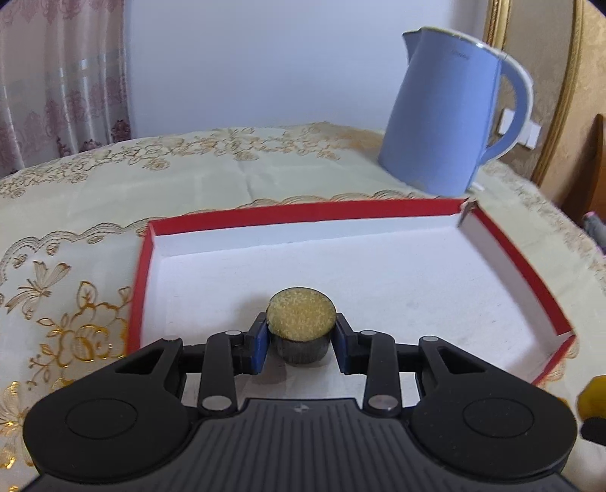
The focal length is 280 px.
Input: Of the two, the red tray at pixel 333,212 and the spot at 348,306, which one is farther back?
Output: the red tray at pixel 333,212
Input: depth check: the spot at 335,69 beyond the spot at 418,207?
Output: yes
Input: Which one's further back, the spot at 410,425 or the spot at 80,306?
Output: the spot at 80,306
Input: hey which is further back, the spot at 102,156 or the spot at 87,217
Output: the spot at 102,156
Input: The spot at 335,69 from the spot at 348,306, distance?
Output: 88.1 centimetres
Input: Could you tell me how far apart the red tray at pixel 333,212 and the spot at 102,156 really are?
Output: 36.1 centimetres
